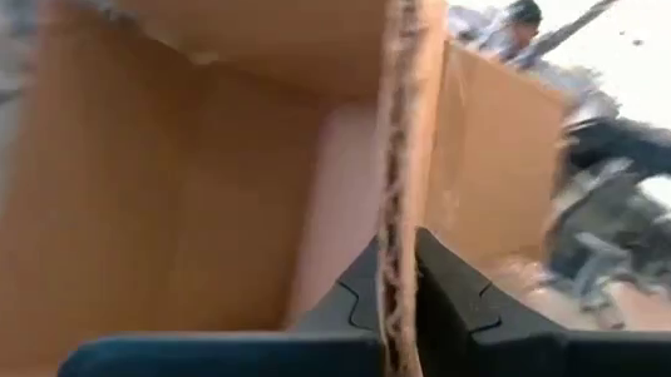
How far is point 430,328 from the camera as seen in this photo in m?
0.076

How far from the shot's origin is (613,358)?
0.110 ft

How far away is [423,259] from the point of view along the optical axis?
85 mm

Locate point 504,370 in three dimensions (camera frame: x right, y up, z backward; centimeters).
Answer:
(2.0, -2.2, -4.7)

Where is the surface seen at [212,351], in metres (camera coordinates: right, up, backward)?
(-0.010, -0.014, -0.036)

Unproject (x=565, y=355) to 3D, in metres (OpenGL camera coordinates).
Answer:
(0.021, -0.015, -0.035)

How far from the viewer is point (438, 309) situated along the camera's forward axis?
0.072 metres

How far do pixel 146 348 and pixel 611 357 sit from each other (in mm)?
40

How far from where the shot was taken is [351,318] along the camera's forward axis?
6.1 centimetres

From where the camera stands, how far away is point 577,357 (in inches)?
1.34

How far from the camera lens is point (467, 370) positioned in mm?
59

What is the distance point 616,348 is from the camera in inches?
1.31

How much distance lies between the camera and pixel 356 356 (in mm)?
35
